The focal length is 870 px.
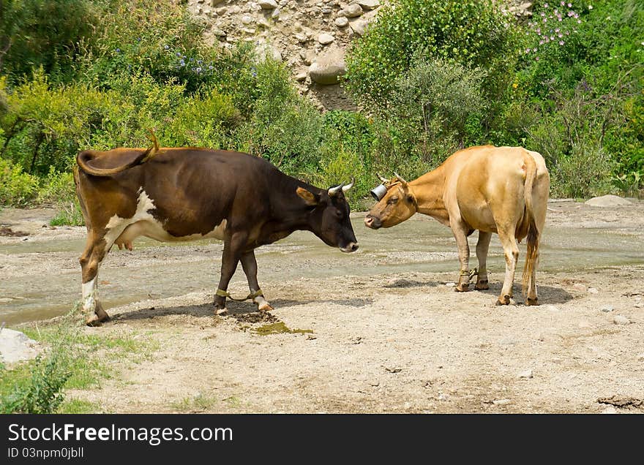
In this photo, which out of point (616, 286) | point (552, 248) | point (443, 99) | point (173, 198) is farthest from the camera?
point (443, 99)

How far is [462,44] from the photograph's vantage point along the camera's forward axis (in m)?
23.3

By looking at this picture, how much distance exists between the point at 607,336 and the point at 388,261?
17.9ft

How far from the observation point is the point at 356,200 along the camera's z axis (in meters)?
20.4

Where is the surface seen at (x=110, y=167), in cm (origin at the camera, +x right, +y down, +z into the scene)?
(-215, -67, 886)

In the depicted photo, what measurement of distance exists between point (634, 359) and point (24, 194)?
610 inches

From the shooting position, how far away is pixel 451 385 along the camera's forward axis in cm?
663

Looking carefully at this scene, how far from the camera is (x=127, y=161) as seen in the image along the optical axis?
891 cm

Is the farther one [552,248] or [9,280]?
[552,248]

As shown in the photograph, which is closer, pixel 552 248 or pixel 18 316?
pixel 18 316

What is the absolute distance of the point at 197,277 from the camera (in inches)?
466

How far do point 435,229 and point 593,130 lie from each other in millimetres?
8136

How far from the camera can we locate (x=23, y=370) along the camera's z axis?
6844mm

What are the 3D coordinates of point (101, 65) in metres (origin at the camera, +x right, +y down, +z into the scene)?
(-6.31, -4.78, 24.89)

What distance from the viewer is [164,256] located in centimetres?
1362

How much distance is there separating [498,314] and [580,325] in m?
0.91

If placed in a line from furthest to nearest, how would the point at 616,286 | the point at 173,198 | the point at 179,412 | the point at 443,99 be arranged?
the point at 443,99, the point at 616,286, the point at 173,198, the point at 179,412

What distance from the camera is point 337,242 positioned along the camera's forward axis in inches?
391

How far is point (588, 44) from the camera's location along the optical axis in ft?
85.8

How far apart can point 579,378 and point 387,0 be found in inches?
959

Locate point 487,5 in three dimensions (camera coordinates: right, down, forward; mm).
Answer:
(4541, -6225, 23844)

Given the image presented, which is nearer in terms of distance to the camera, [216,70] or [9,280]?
[9,280]

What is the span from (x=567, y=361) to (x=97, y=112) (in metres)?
16.5
